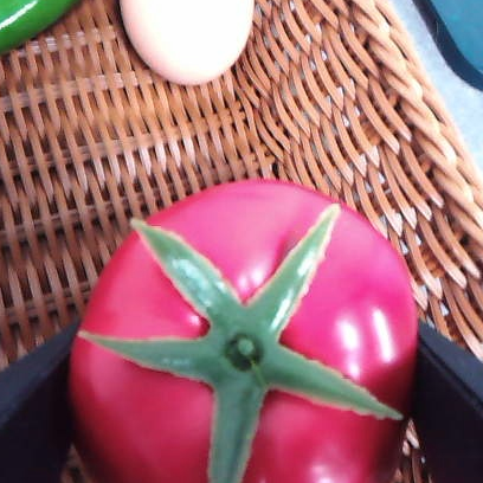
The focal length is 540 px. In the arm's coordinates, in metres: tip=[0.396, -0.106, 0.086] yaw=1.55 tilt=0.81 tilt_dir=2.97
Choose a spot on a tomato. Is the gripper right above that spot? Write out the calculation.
Tomato: at (249, 333)
Going straight down, the gripper lands at: (250, 332)
Offset right in the picture ≈ -0.006 m
Offset up in the picture ≈ -0.008 m
Picture right, in the arm's axes = (cos(yaw), sin(yaw)) = (cos(1.55), sin(1.55)) = (0.021, 1.000)
Picture up, in the arm's axes = (-sin(yaw), cos(yaw)) = (-1.000, 0.021)
Move = offset right × picture right + offset up × picture up = -0.006 × (0.021, 1.000) + (-0.008) × (-1.000, 0.021) = (0.008, -0.006) m
Goal = tip + move = (0.396, -0.106) + (0.008, -0.006) = (0.404, -0.112) m
Distance to move = √(0.008² + (-0.006)²) = 0.010 m
Lined up (within 0.02 m)? 0.010 < 0.02, so yes
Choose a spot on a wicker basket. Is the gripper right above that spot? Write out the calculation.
Wicker basket: at (1, 226)
Going straight down, the gripper lands at: (250, 332)
Offset right in the picture ≈ -0.072 m
Offset up in the picture ≈ 0.041 m
Picture right, in the arm's axes = (cos(yaw), sin(yaw)) = (cos(1.55), sin(1.55)) = (0.021, 1.000)
Picture up, in the arm's axes = (-sin(yaw), cos(yaw)) = (-1.000, 0.021)
Move = offset right × picture right + offset up × picture up = -0.072 × (0.021, 1.000) + 0.041 × (-1.000, 0.021) = (-0.043, -0.071) m
Goal = tip + move = (0.396, -0.106) + (-0.043, -0.071) = (0.353, -0.177) m
Distance to move = √((-0.043)² + (-0.071)²) = 0.083 m
Lined up (within 0.02 m)? 0.083 ≥ 0.02, so no
